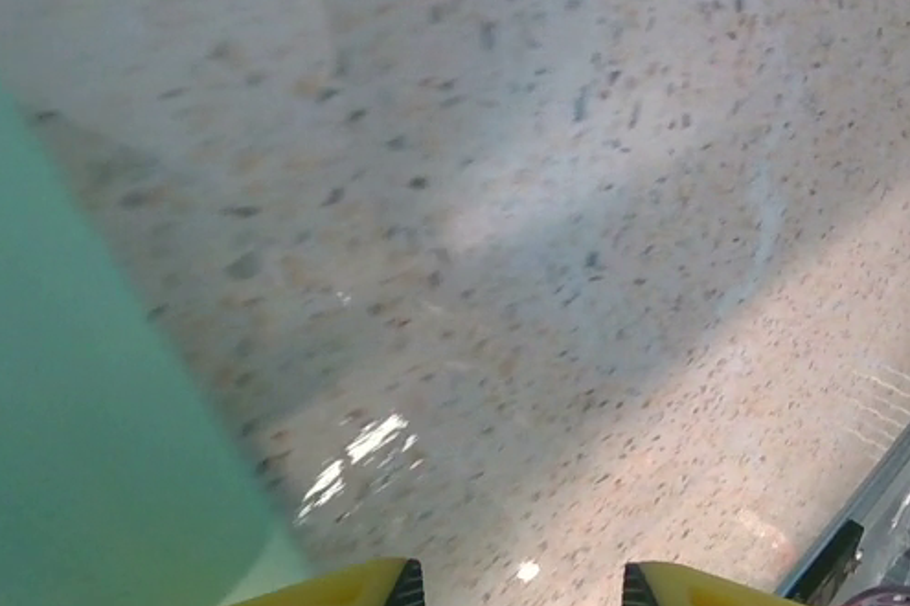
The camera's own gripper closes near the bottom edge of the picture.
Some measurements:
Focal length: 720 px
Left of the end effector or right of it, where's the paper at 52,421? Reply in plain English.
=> With the gripper as reference, the paper at 52,421 sits to the left.
